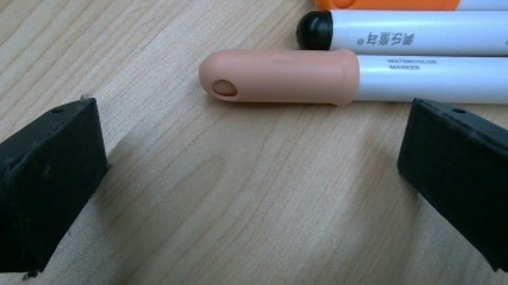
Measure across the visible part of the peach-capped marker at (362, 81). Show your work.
Actual size ≈ 1.3 cm
Edge pixels: (362, 56), (362, 99)
Apparent size = 99 - 56 = 43 px
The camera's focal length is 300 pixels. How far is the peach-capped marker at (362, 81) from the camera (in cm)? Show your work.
Distance from the camera = focal length × actual size / apparent size = 300 × 1.3 / 43 = 9.1 cm
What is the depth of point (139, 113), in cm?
10.1
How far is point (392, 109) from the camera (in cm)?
10.2
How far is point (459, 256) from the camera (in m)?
0.09
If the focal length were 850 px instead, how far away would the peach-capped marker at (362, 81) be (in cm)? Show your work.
Distance from the camera = focal length × actual size / apparent size = 850 × 1.3 / 43 = 25.7 cm
